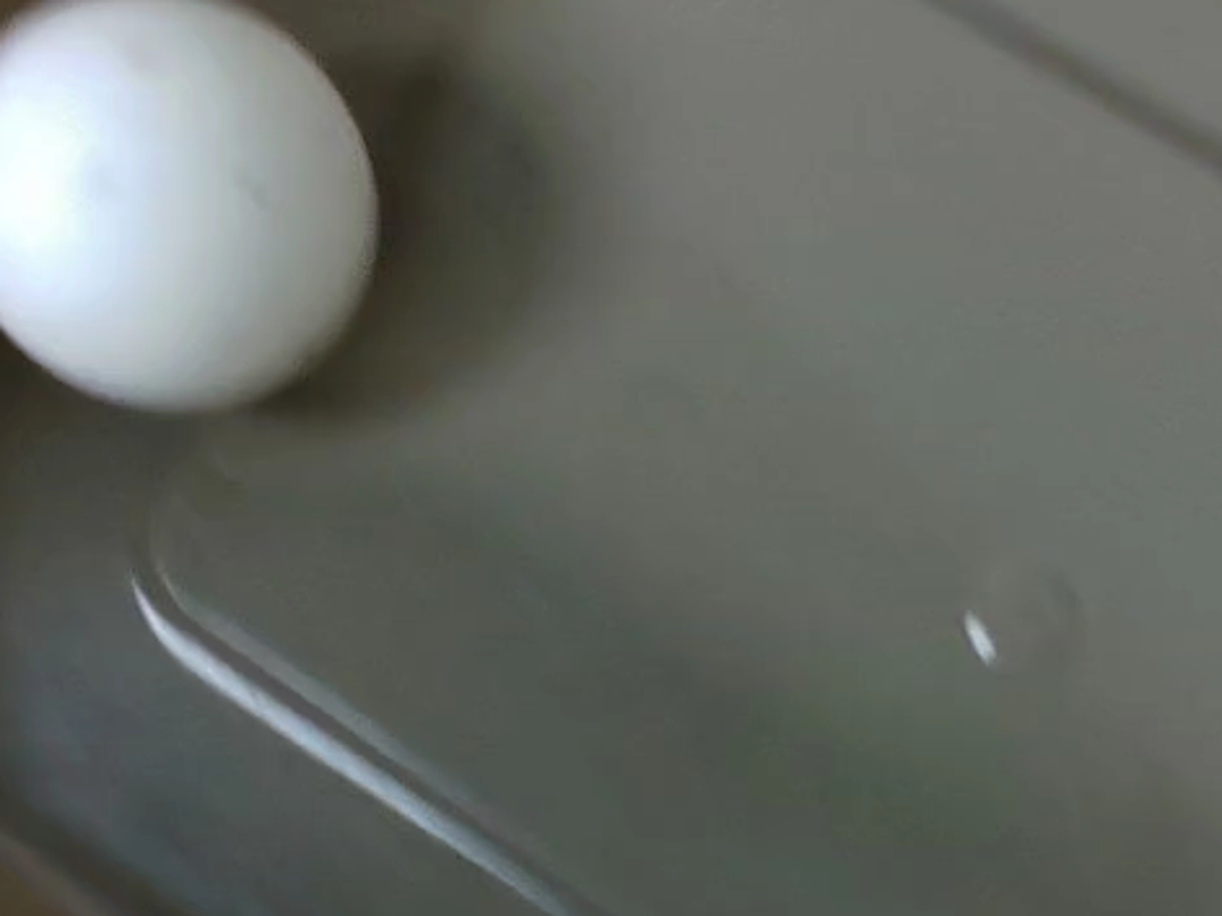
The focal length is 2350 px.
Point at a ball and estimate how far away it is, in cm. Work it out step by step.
Pixel: (156, 162)
Opposite edges: (14, 338), (302, 50)
Size in pixels = sqrt((302 - 14)**2 + (338 - 50)**2) = 407 px
Real size ~ 3.8 cm
Depth = focal length * real size / size in pixels = 2350 * 3.8 / 407 = 21.9 cm
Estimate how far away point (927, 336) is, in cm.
23.6
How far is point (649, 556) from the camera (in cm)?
24.0
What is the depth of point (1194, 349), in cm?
23.1
